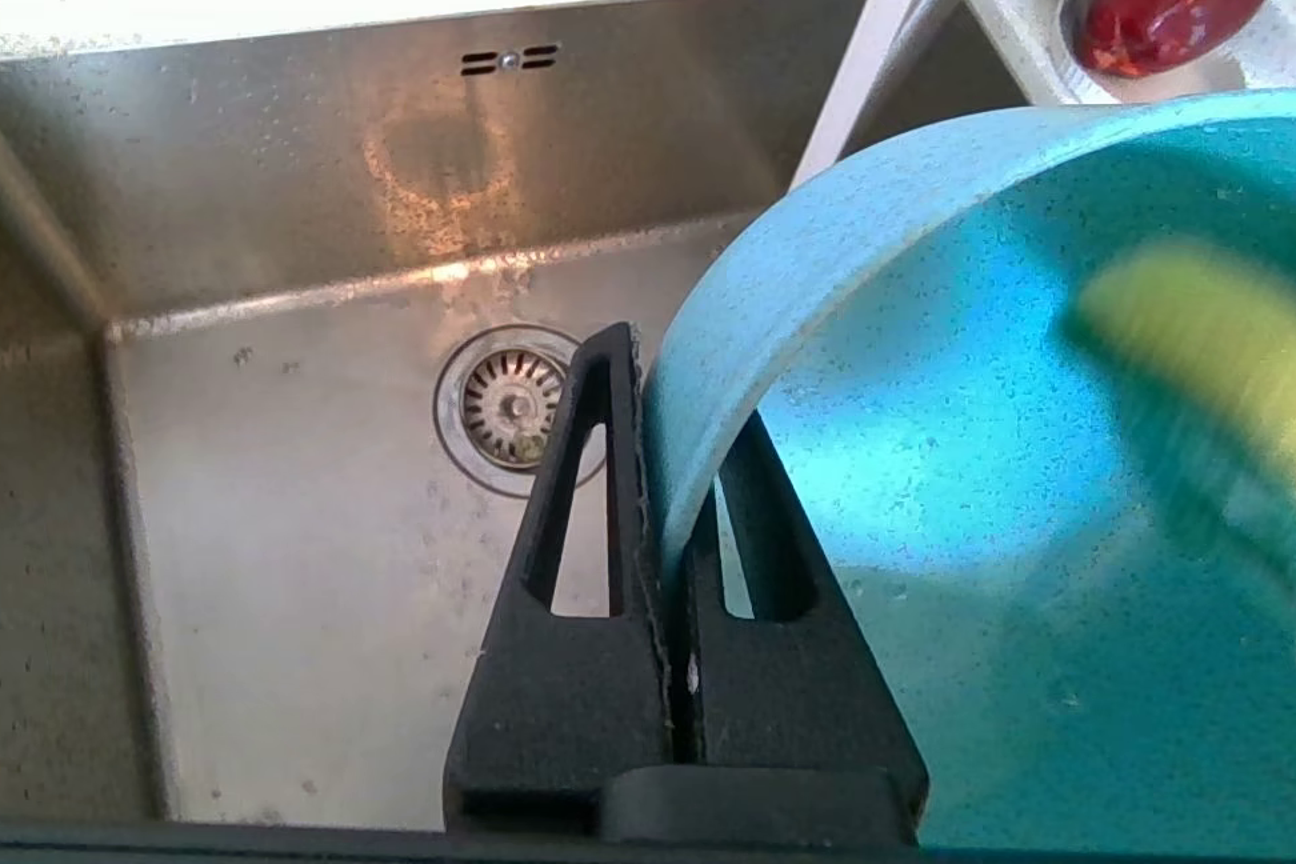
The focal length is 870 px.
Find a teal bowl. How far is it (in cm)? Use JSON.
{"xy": [1015, 552], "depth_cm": 16.9}
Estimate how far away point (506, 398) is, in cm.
51.0
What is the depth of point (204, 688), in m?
0.422
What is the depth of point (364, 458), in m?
0.482
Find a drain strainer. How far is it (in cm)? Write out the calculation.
Position in the image: (506, 372)
Endpoints: (473, 478), (519, 326)
Span in the image = √((519 − 473)² + (478 − 326)²) = 159 px
Physical span ≈ 9.5 cm
Depth = focal length × physical span / span in the image = 870 × 9.5 / 159 = 52.0 cm
